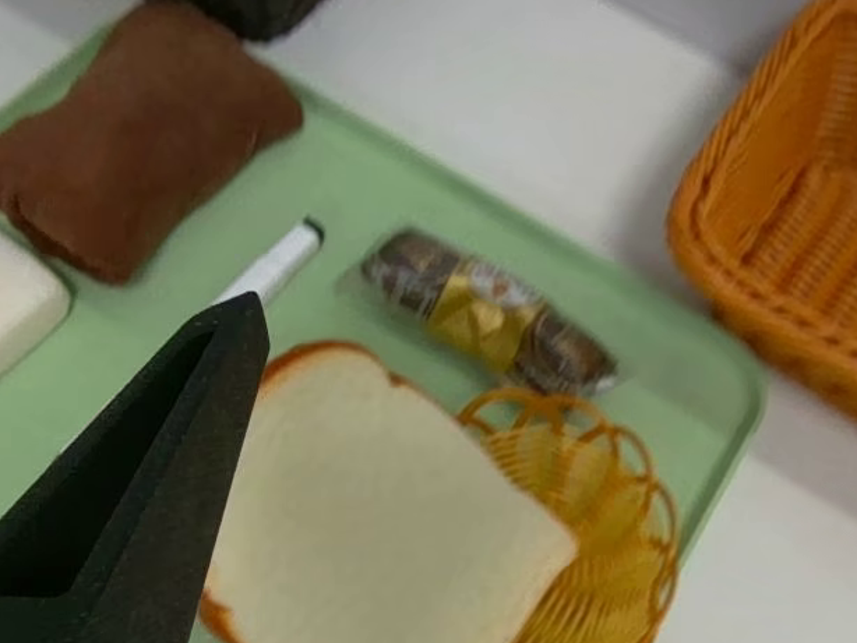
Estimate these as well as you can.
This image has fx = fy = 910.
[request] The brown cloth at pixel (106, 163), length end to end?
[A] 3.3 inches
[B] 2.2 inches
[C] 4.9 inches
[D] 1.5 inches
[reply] C
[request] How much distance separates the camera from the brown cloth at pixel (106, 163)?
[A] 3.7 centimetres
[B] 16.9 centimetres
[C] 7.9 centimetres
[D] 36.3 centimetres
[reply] D
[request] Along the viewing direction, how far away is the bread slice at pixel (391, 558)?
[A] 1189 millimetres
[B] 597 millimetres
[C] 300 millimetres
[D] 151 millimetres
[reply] C
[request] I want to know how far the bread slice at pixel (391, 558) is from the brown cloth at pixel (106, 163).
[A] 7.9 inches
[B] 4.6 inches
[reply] A
